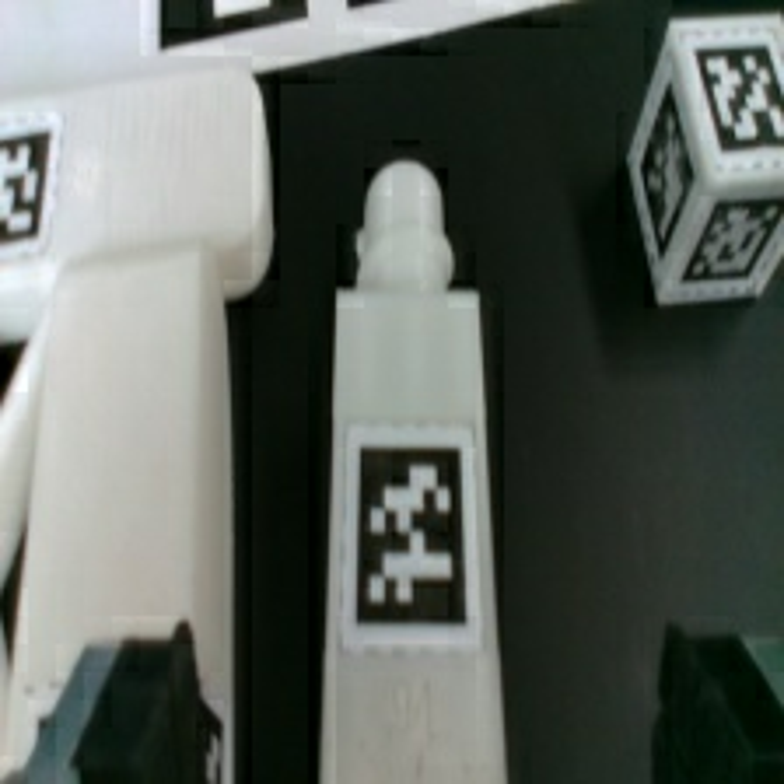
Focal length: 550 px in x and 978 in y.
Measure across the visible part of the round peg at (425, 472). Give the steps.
Actual size: about 2.9 cm
Edges: (334, 472), (488, 472)
Size in the image = 488 - 334 = 154 px
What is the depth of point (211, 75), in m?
0.146
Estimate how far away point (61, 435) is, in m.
0.107
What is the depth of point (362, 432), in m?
0.107
